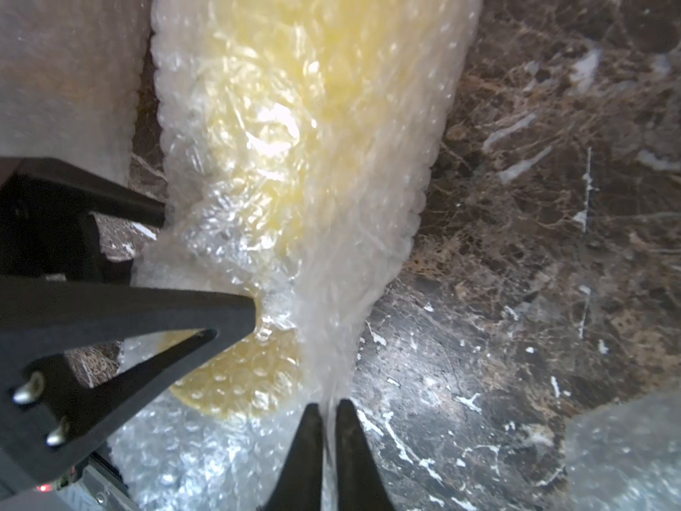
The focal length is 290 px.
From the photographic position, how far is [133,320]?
0.264 feet

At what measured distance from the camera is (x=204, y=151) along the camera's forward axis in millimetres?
105

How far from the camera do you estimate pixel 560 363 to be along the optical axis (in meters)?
0.147

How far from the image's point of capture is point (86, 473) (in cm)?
26.9

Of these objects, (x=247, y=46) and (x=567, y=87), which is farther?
(x=567, y=87)

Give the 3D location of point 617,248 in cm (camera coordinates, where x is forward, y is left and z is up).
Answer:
(13.4, -12.4, 0.3)

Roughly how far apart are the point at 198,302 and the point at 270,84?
70mm

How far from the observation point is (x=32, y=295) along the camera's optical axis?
6.8cm

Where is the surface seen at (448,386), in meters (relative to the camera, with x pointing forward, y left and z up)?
(0.164, -0.060, -0.068)

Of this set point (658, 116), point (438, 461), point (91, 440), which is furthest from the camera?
point (438, 461)

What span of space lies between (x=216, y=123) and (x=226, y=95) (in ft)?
0.033

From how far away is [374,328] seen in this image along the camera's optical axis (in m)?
0.170

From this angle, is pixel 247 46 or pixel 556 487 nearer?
pixel 247 46

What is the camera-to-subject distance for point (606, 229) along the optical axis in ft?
0.440

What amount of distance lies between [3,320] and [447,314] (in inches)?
6.54

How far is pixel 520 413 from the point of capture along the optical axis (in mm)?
156

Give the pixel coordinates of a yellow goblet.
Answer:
[239, 385]

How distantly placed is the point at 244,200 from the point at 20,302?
6.6 cm
